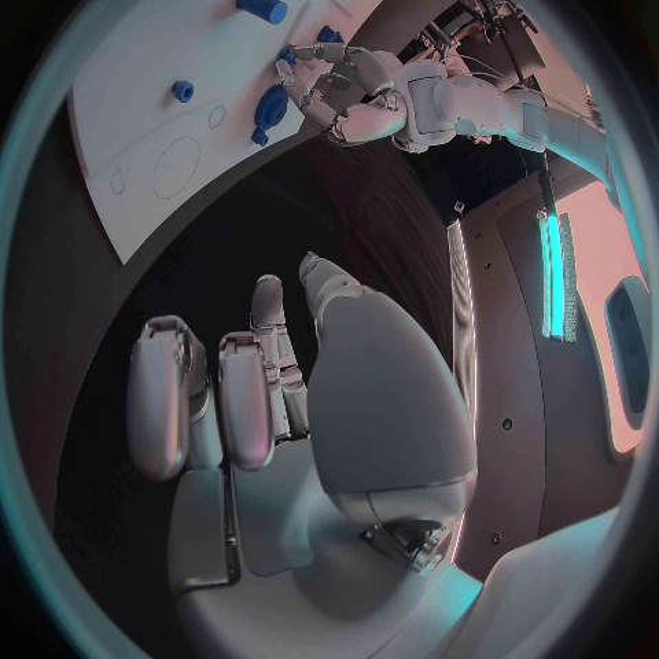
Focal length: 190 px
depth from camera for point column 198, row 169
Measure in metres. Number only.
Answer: 0.191
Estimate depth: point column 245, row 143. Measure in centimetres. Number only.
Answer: 24.1
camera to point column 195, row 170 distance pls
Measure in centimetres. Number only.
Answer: 18.7
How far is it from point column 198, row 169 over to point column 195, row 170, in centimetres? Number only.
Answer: 0.6
